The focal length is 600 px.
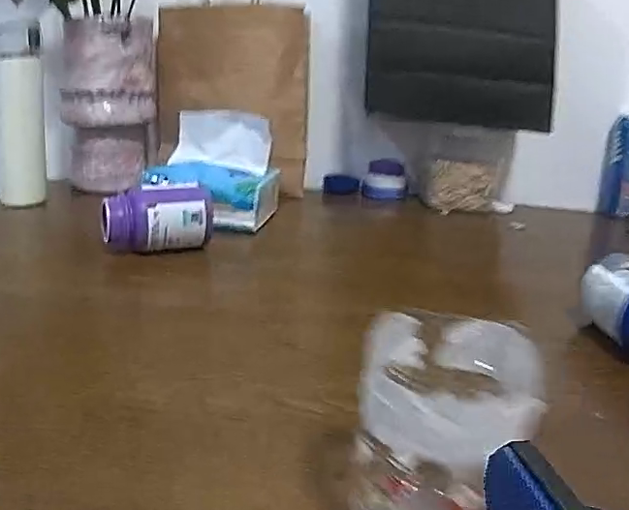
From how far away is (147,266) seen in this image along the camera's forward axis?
51.9 cm

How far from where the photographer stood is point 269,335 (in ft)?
1.356

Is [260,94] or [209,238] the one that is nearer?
[209,238]

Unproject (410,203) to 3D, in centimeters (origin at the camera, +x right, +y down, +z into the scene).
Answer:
(13.7, -7.3, 84.0)

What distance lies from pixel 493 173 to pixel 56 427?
67.7cm

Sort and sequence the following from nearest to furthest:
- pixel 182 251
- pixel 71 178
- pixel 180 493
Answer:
pixel 180 493 → pixel 182 251 → pixel 71 178

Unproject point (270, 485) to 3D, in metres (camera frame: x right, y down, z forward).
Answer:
(-0.018, 0.107, 0.264)

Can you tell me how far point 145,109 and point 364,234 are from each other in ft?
1.101

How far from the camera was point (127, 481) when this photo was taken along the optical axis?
0.253 meters

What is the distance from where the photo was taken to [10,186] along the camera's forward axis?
2.189 feet

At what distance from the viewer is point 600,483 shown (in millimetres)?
275

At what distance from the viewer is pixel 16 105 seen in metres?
0.639

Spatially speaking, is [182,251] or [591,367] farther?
[182,251]

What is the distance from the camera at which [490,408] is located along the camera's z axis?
19.0 cm

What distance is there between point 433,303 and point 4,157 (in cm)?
53.1

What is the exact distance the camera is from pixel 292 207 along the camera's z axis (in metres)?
0.756

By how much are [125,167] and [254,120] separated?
21.9cm

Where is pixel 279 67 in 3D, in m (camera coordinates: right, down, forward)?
(-0.042, -0.251, 0.772)

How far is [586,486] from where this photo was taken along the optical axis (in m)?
0.274

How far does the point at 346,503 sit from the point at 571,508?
18.8 cm

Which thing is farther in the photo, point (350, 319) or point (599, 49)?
point (599, 49)

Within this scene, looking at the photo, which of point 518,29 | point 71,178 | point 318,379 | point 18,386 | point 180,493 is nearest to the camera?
point 180,493

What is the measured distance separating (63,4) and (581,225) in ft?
2.564
